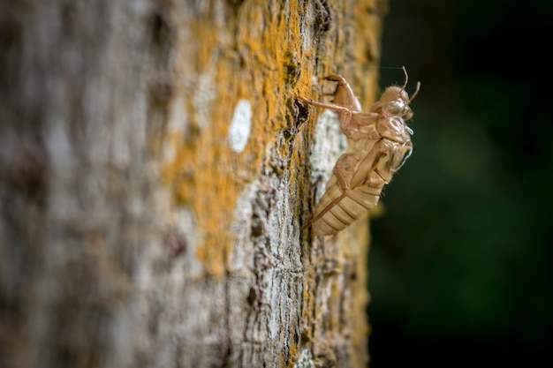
- What is the real-world size of the insect shell at (362, 154) at its longest?
- 0.033 metres
- What's the depth to the insect shell at (362, 154)?
- 0.182 metres
